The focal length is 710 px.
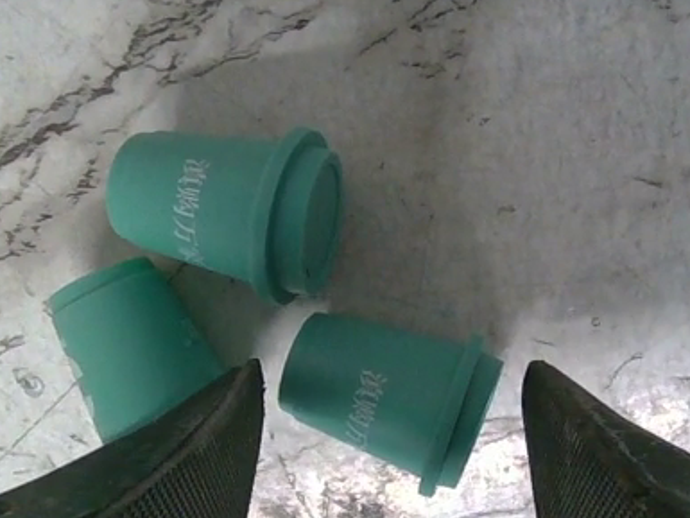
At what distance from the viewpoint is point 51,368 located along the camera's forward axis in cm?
18.4

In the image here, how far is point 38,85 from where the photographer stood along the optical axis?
0.169m

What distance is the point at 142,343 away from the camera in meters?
0.149

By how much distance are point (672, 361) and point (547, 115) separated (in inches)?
2.62

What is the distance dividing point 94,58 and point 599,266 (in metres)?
0.125

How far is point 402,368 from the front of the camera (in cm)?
13.2

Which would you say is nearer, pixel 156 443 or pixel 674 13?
pixel 156 443

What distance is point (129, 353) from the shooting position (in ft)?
0.490

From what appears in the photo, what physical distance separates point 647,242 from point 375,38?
7.7 cm

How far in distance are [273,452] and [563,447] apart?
3.73 inches

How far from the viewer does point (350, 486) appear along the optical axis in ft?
0.593

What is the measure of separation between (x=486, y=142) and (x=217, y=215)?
62 mm

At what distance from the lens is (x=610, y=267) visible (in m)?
0.160

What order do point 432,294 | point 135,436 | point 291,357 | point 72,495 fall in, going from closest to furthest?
point 72,495 < point 135,436 < point 291,357 < point 432,294

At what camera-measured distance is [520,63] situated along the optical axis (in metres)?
0.154

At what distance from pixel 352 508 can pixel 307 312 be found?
5.4cm

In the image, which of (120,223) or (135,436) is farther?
(120,223)

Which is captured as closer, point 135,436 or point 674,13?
point 135,436

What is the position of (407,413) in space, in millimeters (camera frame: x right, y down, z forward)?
(12, 29, 129)

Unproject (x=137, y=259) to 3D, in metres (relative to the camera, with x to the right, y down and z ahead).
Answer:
(-0.045, 0.000, 0.159)

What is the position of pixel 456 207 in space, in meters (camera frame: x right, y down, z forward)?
(0.026, -0.012, 0.162)

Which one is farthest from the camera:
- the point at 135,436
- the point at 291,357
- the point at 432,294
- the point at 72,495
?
the point at 432,294

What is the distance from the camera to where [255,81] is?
0.533 feet
